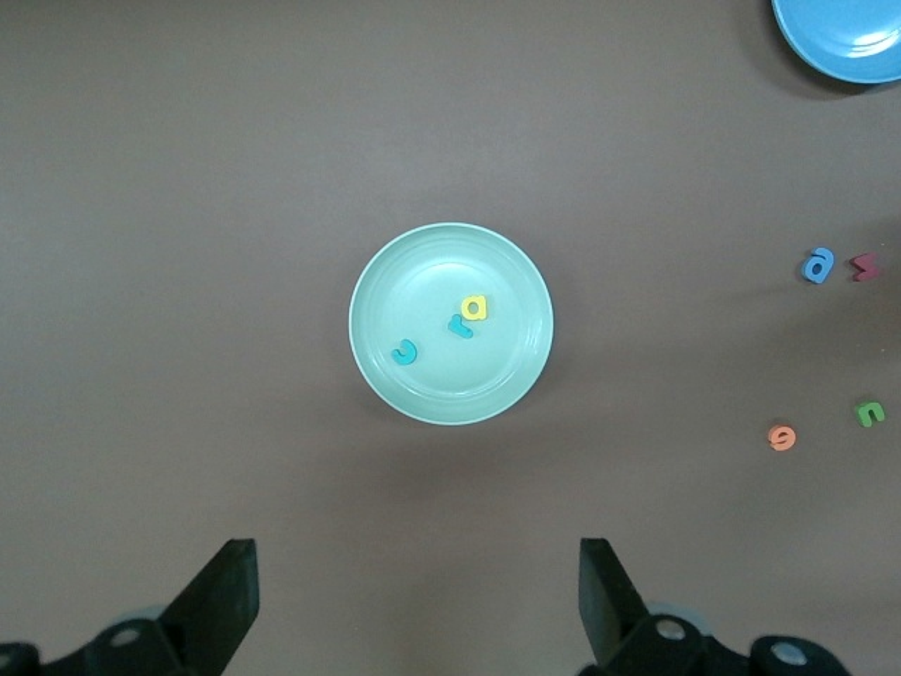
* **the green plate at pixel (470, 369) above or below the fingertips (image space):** above
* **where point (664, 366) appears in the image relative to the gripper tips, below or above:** above
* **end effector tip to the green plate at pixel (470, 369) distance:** 39.1 cm
